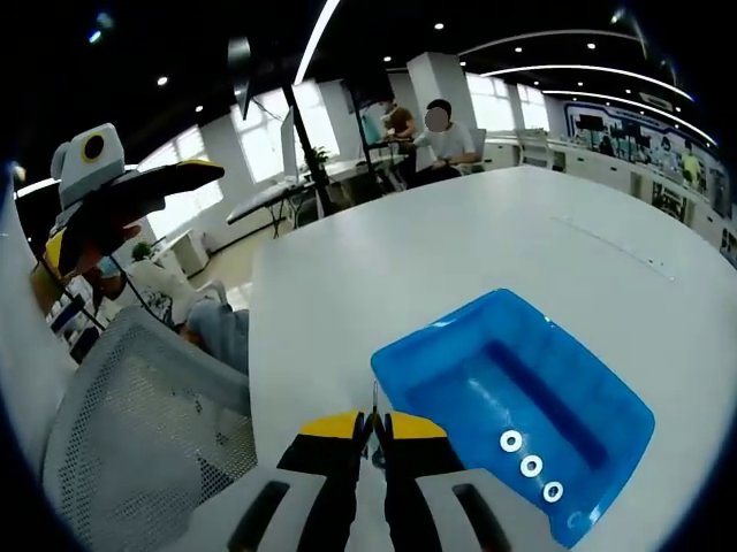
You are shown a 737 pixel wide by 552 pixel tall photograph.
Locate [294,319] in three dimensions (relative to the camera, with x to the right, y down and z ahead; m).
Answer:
(-0.100, 0.032, 0.303)

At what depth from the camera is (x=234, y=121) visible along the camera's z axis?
8.918 feet

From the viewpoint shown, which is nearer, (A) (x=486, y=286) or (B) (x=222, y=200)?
(A) (x=486, y=286)

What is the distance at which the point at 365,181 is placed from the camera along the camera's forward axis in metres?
2.498

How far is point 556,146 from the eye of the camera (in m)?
1.749

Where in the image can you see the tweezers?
(374, 400)

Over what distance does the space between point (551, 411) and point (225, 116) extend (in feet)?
15.111

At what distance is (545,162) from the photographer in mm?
1817

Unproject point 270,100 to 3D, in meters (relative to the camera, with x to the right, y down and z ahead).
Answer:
(-1.651, -3.155, 2.757)

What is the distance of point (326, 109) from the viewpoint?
10.448 ft

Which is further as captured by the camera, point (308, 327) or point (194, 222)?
point (194, 222)

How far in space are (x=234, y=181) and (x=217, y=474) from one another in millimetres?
4268

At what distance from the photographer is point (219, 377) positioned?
0.668 feet

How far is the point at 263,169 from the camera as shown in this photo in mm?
3323

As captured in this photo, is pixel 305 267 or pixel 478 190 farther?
pixel 478 190

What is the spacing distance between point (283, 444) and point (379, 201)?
652mm

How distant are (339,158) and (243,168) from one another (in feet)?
5.362

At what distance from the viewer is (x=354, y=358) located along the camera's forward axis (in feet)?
0.745
